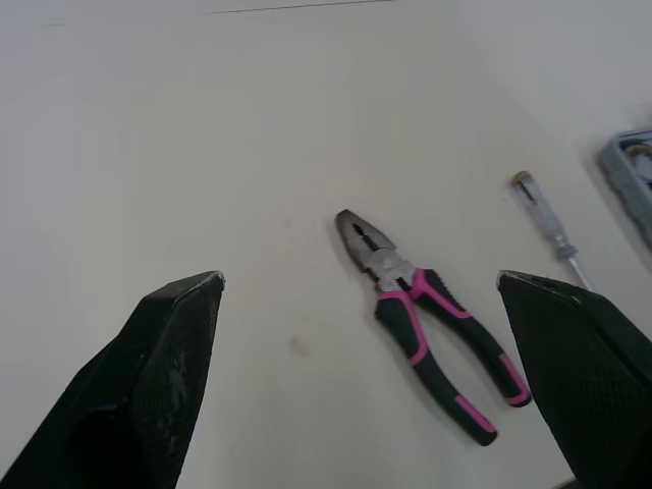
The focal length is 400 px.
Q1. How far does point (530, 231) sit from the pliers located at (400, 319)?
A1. About 13.2 centimetres.

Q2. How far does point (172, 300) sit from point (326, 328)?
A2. About 17.3 centimetres.

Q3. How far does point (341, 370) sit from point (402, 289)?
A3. About 6.1 centimetres.

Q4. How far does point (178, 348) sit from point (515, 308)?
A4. About 7.6 centimetres.

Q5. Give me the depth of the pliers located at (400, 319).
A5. About 23.0 centimetres.

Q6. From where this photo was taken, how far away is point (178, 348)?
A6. About 7.2 centimetres.

